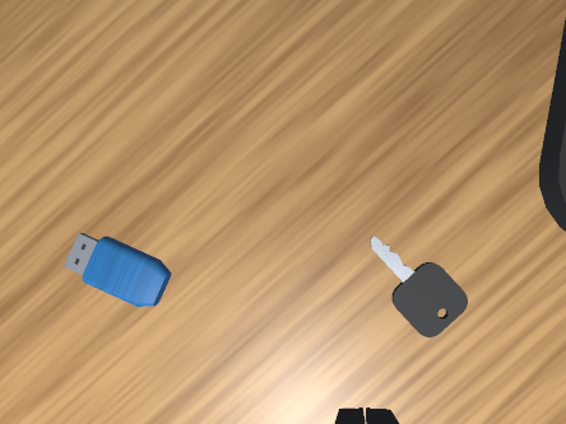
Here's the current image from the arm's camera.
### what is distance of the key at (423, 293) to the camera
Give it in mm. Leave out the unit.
142

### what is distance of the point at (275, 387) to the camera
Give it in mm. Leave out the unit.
152

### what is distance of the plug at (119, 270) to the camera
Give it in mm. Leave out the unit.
152

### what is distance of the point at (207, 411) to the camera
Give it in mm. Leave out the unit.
155

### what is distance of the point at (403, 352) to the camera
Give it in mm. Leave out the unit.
146

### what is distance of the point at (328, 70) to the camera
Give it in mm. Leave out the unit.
151

